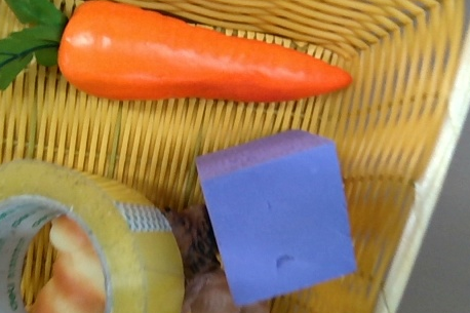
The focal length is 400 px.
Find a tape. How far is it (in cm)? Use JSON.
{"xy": [50, 287], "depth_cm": 21.5}
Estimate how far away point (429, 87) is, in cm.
17.3
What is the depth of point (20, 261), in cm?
21.4
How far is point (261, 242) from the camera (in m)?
0.174
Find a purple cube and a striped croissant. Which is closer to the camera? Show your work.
Purple cube: pixel (277, 217), depth ≈ 17.2 cm
Striped croissant: pixel (72, 287), depth ≈ 20.6 cm
Compare the depths: 17.2 < 20.6
Answer: purple cube
